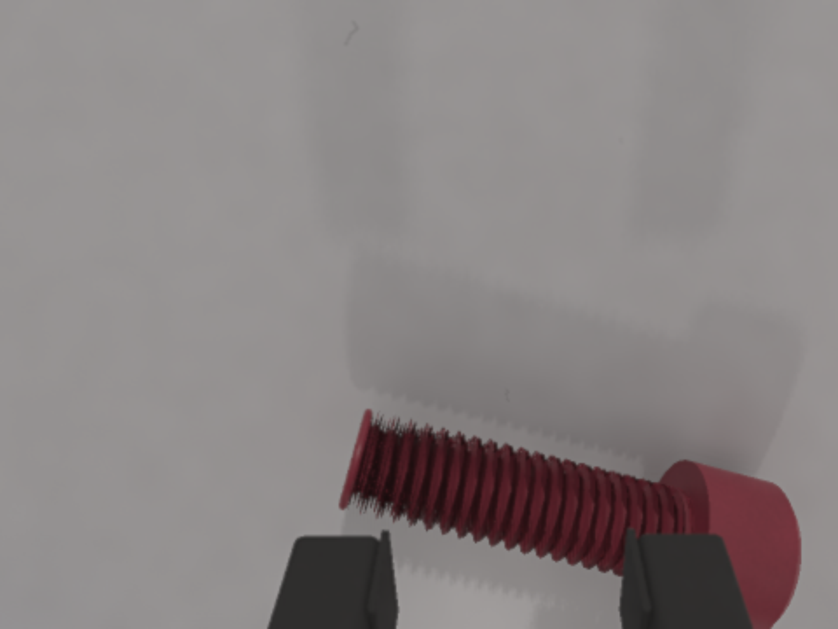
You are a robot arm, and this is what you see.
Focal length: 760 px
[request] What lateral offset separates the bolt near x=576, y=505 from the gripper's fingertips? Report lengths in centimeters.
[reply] Right 1.3 centimeters
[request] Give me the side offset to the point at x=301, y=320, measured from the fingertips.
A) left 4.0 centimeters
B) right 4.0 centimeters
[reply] A
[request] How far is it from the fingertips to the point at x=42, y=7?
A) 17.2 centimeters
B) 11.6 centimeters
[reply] B
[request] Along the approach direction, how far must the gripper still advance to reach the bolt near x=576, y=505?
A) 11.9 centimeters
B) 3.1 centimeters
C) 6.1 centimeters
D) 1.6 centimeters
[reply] D
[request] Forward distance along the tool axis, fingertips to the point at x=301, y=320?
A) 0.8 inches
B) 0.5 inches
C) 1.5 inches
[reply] C
